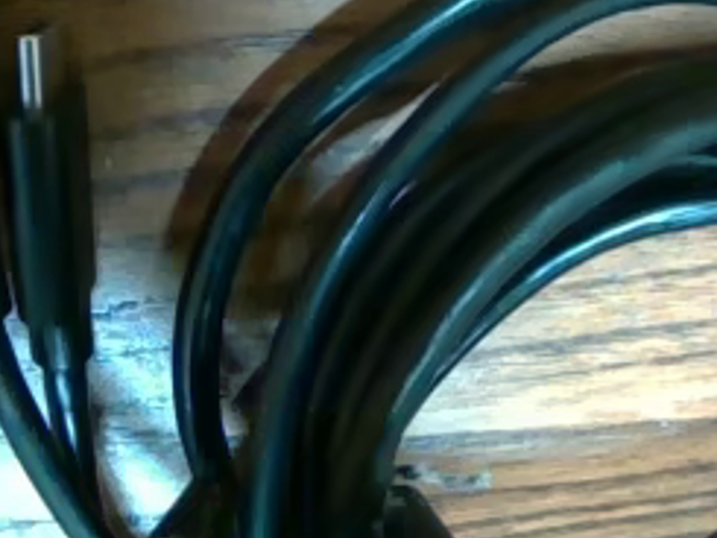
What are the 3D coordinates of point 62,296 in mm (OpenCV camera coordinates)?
(-30, 3, 97)

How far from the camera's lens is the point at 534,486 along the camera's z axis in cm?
13.5

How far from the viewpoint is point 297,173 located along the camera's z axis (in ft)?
0.332

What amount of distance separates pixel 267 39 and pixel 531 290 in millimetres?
38

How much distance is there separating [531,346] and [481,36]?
0.043 m

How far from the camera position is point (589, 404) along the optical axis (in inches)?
5.10

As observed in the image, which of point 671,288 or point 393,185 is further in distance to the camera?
point 671,288

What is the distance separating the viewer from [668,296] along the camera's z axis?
124 mm

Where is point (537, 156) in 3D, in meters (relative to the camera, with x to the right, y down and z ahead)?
(0.018, -0.012, 0.098)

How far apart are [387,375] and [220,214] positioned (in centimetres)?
2.4

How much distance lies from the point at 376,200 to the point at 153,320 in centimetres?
3.1

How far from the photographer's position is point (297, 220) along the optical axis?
0.341ft

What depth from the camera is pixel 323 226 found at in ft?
0.343

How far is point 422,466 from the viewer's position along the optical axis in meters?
0.128

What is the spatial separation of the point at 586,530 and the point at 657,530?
0.012 meters

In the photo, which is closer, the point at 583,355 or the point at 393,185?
the point at 393,185

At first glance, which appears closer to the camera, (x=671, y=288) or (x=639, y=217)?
(x=639, y=217)

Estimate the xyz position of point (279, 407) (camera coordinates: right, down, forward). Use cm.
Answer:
(-0.8, 1.4, 9.9)

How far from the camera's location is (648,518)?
14.3 centimetres

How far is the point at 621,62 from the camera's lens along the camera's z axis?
0.104m
